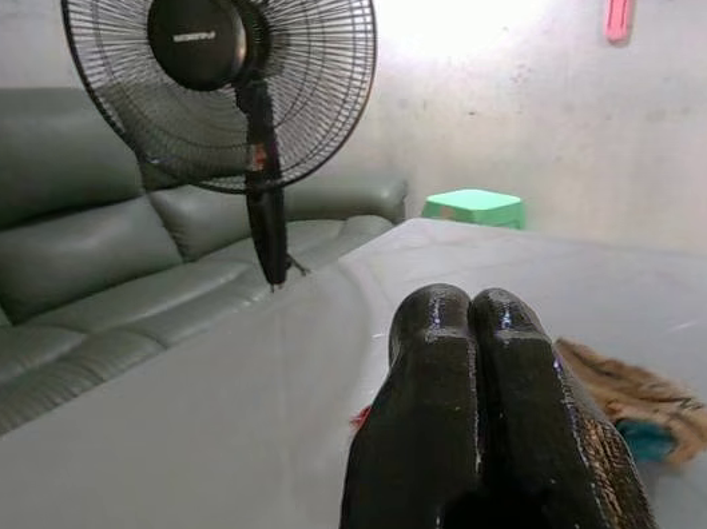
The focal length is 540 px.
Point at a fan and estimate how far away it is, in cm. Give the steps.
Position in the image: (226, 62)
Edge pixels: (104, 117), (358, 117)
Apparent size = 358 - 104 = 254 px
Physical size ≈ 35.3 cm
Distance = focal length * physical size / apparent size = 540 * 35.3 / 254 = 75.0 cm
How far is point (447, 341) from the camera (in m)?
0.07
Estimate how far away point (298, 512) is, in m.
0.29
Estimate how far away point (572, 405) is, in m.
0.07
